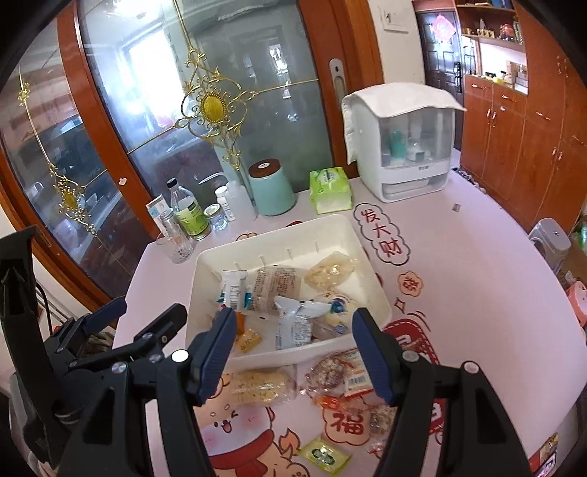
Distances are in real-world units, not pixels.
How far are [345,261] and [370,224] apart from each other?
15.5 centimetres

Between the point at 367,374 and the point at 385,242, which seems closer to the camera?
the point at 367,374

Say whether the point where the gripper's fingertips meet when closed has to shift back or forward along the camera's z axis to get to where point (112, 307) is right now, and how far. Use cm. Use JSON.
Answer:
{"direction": "forward", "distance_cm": 3.3}

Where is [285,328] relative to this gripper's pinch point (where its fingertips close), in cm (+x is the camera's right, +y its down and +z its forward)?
(-1.4, 7.3, 18.5)

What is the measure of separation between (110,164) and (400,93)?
817 mm

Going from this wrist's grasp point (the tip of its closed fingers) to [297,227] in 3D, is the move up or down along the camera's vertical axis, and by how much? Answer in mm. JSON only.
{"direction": "up", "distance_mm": 87}

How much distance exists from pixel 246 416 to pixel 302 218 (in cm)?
48.1

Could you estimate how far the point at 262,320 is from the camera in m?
0.409

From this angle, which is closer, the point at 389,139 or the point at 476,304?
the point at 476,304

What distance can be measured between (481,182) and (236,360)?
2356mm

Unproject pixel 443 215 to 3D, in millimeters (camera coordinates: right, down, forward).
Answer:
(385, -97, 483)

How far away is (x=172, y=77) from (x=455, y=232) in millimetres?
822

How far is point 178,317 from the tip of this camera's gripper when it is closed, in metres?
0.090

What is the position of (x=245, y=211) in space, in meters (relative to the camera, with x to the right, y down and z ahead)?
(-0.136, -0.116, 0.612)

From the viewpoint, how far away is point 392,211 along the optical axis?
531 millimetres

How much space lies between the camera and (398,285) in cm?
39.2

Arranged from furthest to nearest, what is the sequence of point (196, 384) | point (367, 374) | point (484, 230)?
point (484, 230) → point (367, 374) → point (196, 384)

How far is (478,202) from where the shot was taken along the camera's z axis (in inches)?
18.86

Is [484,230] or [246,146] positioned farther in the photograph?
[246,146]

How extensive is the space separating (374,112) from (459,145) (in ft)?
9.030

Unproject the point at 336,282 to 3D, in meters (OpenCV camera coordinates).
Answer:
(0.079, 0.055, 0.406)

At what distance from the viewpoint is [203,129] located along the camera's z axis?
1.705 feet

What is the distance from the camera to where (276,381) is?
301mm

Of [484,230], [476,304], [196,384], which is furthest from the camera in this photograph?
[484,230]

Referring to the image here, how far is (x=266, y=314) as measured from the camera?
388 millimetres

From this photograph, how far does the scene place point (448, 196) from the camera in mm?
521

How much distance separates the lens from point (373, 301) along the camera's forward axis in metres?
0.343
